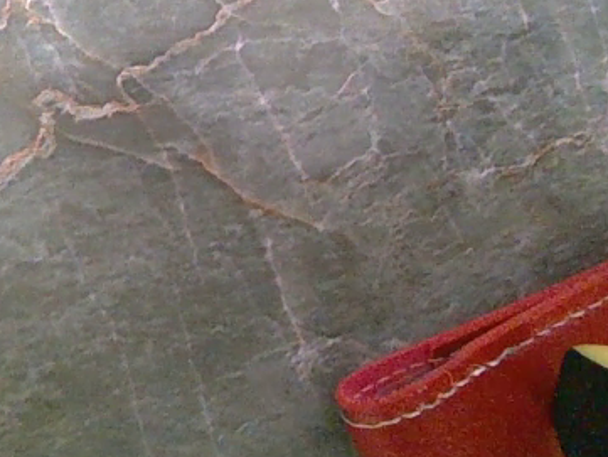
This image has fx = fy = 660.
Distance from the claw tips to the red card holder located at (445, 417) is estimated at 0.03 meters.
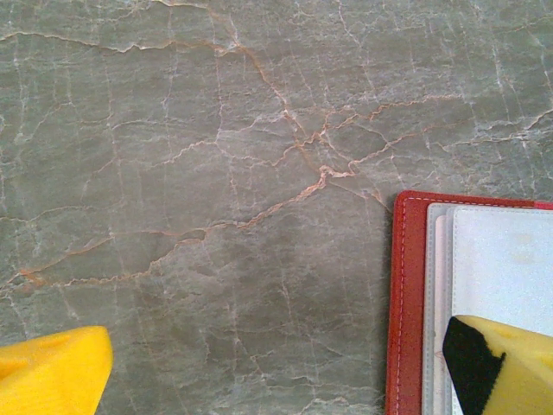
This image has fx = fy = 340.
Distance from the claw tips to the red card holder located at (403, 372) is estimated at 0.07 meters.
